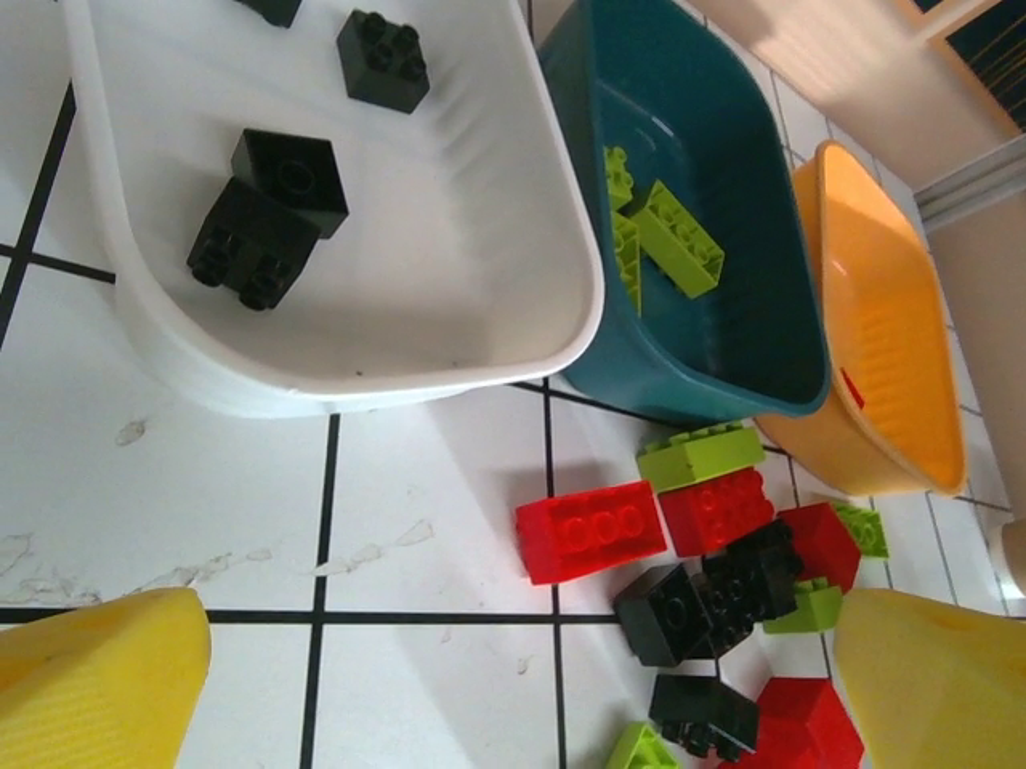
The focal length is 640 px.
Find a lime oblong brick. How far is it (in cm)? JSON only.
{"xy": [863, 521], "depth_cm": 42.0}
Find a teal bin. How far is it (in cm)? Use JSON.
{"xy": [646, 84], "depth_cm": 40.0}
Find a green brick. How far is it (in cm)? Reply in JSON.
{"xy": [693, 457], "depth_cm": 29.4}
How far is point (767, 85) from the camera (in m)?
0.592
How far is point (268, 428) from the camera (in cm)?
21.3
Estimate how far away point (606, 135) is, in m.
0.391
